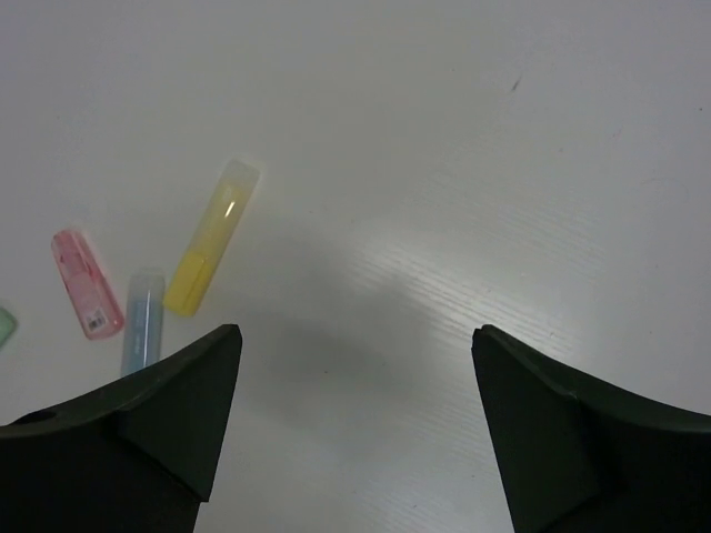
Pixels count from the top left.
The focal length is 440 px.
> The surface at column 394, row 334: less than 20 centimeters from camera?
no
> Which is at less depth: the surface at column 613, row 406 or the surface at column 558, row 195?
the surface at column 613, row 406
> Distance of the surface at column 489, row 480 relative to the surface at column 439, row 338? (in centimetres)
around 10.2 centimeters
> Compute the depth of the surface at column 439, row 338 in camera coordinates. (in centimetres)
around 30.3 centimeters
